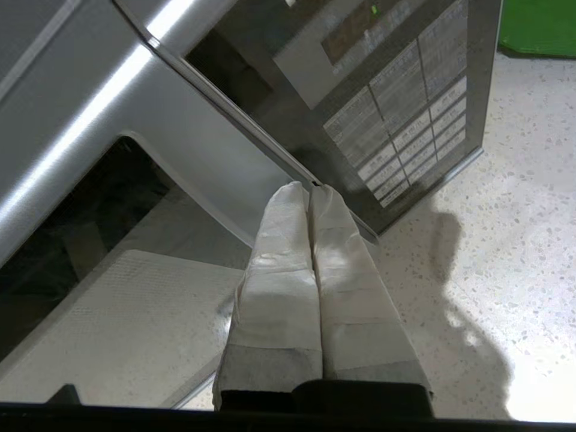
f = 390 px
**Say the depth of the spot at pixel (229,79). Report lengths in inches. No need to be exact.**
Estimated at 4 in.

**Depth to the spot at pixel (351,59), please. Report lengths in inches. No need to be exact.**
Maybe 5 in.

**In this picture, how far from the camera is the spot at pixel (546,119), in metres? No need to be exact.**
The depth is 0.28 m.

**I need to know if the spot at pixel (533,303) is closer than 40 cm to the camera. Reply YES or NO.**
YES

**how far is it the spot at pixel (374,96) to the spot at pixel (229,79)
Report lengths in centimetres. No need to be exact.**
Approximately 7 cm.

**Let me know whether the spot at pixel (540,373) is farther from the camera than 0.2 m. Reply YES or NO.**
YES

